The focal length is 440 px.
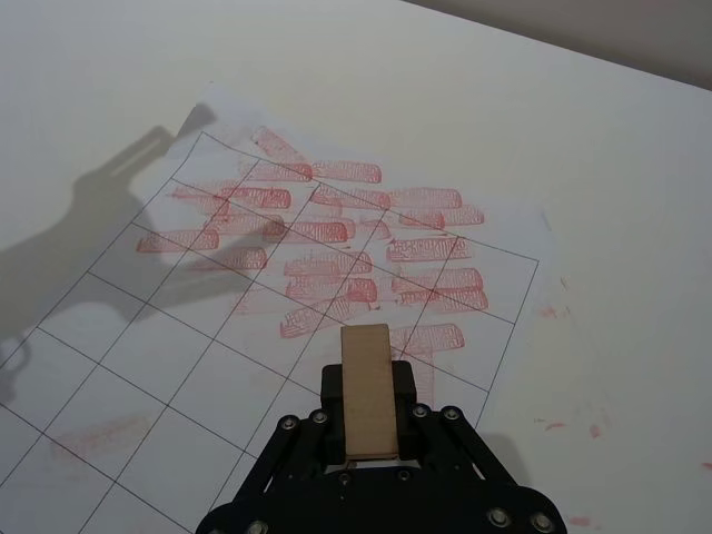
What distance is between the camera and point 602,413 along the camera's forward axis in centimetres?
16.7

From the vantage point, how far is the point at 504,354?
17.9 centimetres

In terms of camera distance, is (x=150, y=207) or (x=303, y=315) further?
(x=150, y=207)

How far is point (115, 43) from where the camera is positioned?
256 mm

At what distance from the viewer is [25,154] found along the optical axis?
0.766 ft

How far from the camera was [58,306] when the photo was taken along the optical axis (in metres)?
0.20

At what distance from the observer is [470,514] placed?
9.9 centimetres

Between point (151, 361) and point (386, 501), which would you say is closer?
point (386, 501)

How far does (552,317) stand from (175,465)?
161mm

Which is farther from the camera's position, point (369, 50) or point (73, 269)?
point (369, 50)

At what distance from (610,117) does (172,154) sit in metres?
0.22

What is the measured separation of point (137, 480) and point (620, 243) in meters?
0.22

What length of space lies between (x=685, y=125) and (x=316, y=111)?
0.18 metres

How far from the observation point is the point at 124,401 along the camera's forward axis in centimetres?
17.7

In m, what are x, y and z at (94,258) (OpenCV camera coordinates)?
(-0.124, -0.004, 0.206)

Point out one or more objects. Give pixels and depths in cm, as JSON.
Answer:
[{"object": "small light-brown wooden stamp", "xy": [366, 383], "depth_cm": 15.4}]

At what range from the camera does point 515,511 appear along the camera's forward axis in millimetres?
100

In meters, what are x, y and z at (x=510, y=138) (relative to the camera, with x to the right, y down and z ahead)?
(0.074, -0.062, 0.209)
